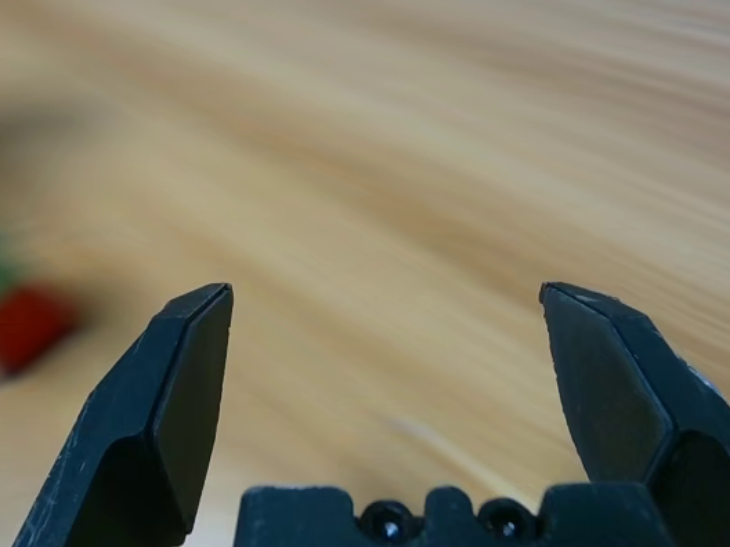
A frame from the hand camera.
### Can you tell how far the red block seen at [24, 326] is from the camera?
0.25 m

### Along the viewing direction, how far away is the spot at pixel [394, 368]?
0.23 m

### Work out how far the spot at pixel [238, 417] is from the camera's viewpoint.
0.22 m

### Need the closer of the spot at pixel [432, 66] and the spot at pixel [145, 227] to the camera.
the spot at pixel [145, 227]

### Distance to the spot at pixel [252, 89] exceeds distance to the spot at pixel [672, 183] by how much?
0.09 m

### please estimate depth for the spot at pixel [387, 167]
0.32 m

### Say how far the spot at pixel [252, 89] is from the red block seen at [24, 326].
0.23 m

